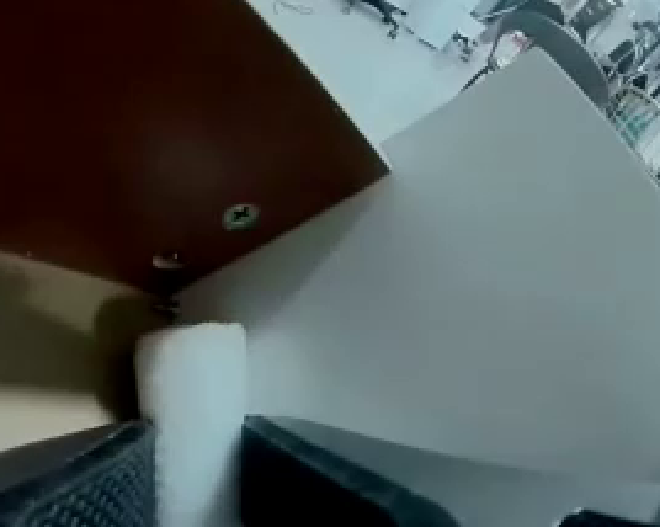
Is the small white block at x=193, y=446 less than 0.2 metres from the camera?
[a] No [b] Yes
b
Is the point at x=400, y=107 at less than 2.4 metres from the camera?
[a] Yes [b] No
a
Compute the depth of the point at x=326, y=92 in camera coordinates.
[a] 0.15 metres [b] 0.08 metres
b
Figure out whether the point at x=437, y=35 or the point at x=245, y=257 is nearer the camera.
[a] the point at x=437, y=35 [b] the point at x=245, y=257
b
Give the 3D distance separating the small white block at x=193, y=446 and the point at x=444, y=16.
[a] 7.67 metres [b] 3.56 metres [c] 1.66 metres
b
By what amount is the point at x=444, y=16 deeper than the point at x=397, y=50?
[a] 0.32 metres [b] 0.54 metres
b
